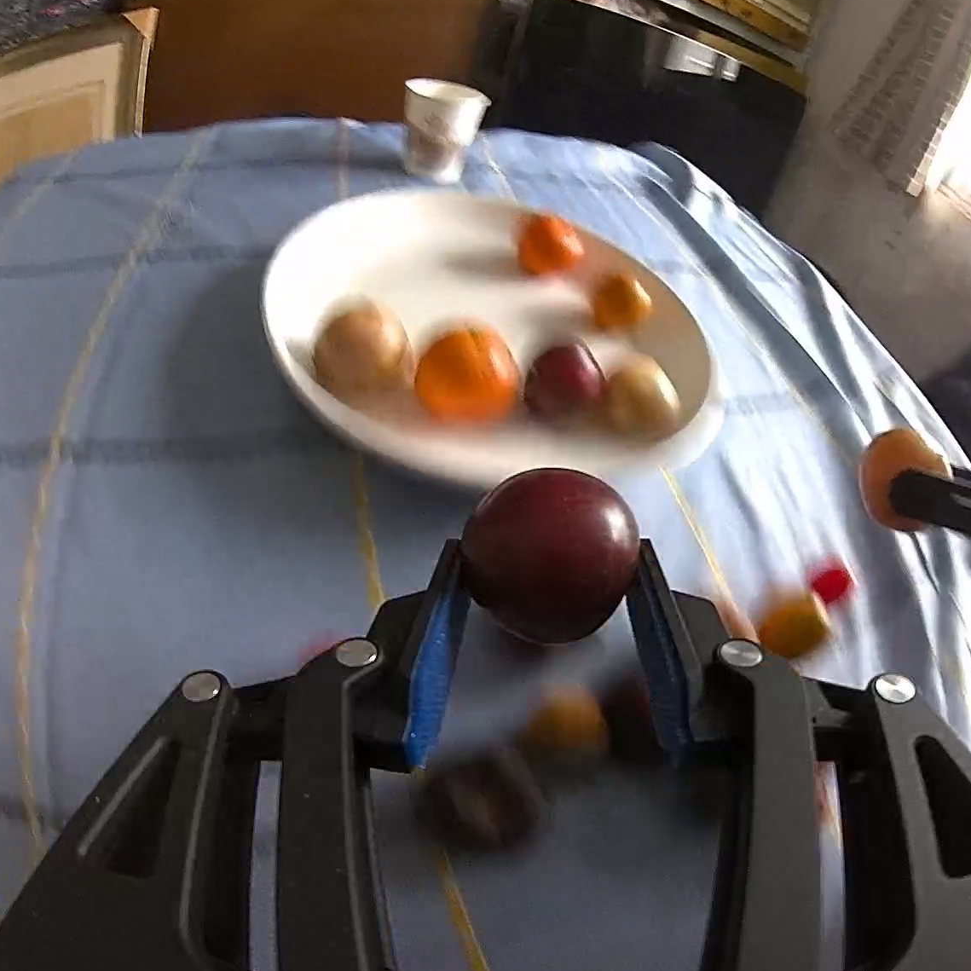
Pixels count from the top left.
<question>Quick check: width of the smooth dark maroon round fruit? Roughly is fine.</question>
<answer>0.04 m</answer>
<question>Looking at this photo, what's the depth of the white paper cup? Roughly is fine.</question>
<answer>0.40 m</answer>
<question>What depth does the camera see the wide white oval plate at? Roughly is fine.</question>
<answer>0.21 m</answer>
